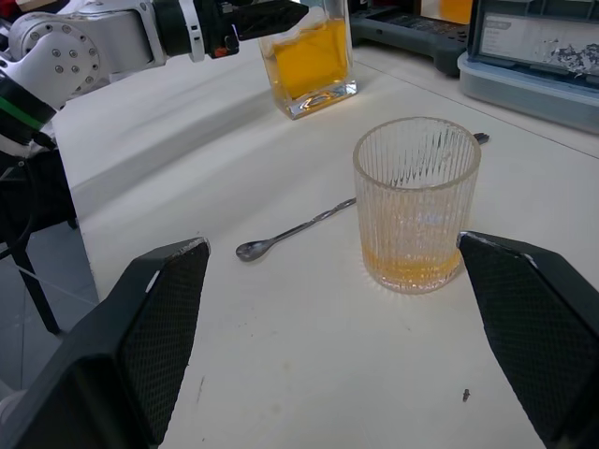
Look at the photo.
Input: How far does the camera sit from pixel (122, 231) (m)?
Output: 0.335 m, roughly.
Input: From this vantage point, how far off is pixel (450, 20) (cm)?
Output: About 52.6 cm from the camera.
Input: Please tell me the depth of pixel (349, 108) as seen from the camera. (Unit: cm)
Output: Approximately 41.9 cm.
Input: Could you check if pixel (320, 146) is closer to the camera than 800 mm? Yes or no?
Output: yes
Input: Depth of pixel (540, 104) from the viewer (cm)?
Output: Approximately 33.3 cm.
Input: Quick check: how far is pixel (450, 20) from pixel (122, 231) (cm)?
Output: Around 52.0 cm, point to point.
